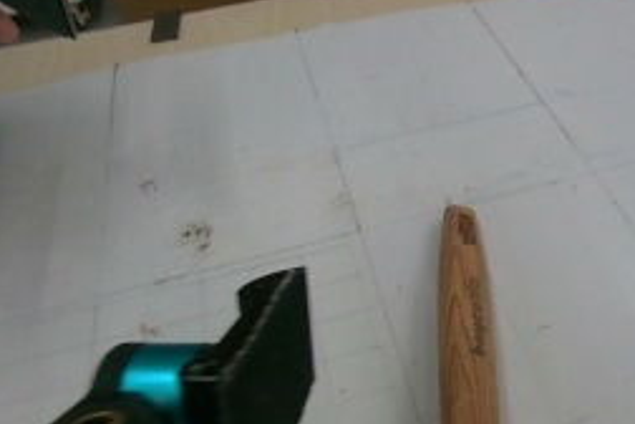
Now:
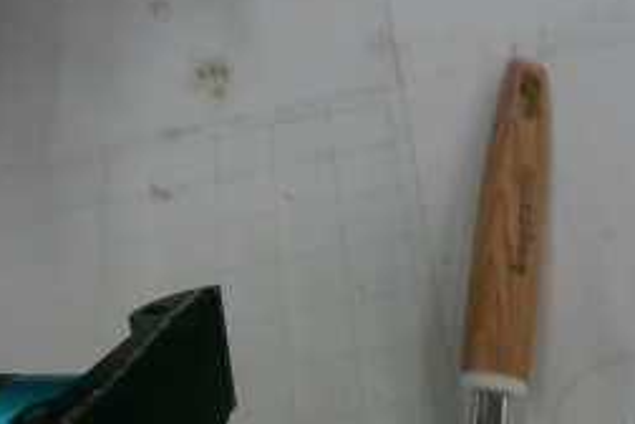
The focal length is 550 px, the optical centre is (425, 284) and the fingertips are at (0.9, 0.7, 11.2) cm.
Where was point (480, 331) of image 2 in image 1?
[455, 403]
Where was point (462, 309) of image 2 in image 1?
[435, 392]
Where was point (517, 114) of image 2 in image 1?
[459, 242]
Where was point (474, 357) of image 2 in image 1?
out of view
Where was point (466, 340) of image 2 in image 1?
[444, 412]
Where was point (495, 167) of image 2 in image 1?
[447, 281]
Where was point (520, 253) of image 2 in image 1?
[478, 340]
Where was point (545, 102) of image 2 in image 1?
[478, 233]
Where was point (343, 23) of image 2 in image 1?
[308, 191]
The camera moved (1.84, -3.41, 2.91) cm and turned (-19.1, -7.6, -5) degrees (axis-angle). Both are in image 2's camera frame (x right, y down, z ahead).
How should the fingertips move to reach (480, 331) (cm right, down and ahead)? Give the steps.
In image 1: (455, 403)
Lens distortion: small
With the camera's turn undone = (455, 403) rotated by (19.1, 7.6, 5) degrees = (526, 223)
Disparity in y = 223 − 331 = -108 px
Pixels from centre = 223 − 284 = -61 px
Depth = (focal length × move down − pixels from centre × move ahead) ÷ disparity = (550 × (-3.41) − (-61) × 2.91) ÷ (-108) = (-1875.5 − (-177.51)) ÷ (-108) = -1697.99 ÷ (-108) = 15.7 cm
Right of the camera = (x − centre x) × depth ÷ focal length = (480 − 425) × 15.7 ÷ 550 = 1.6 cm
Down from the camera = (y − centre y) × depth ÷ focal length = (331 − 284) × 15.7 ÷ 550 = 1.3 cm
From the fingertips = (right, down, depth) − fingertips = (1.6, 1.3, 15.7) − (0.9, 0.7, 11.2) = (0.7, 0.6, 4.5) cm
Between the fingers? no
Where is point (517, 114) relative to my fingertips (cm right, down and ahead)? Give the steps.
In image 1: (459, 242)
Lens distortion: small
With the camera's turn undone = (459, 242) rotated by (19.1, 7.6, 5) degrees = (553, 50)
Disparity in y = 50 − 114 = -64 px
Pixels from centre = 50 − 284 = -234 px
Depth = (focal length × move down − pixels from centre × move ahead) ÷ disparity = (550 × (-3.41) − (-234) × 2.91) ÷ (-64) = (-1875.5 − (-680.94)) ÷ (-64) = -1194.56 ÷ (-64) = 18.7 cm
Right of the camera = (x − centre x) × depth ÷ focal length = (517 − 425) × 18.7 ÷ 550 = 3.1 cm
Down from the camera = (y − centre y) × depth ÷ focal length = (114 − 284) × 18.7 ÷ 550 = -5.8 cm
From the fingertips = (right, down, depth) − fingertips = (3.1, -5.8, 18.7) − (0.9, 0.7, 11.2) = (2.2, -6.5, 7.5) cm
Between the fingers? no
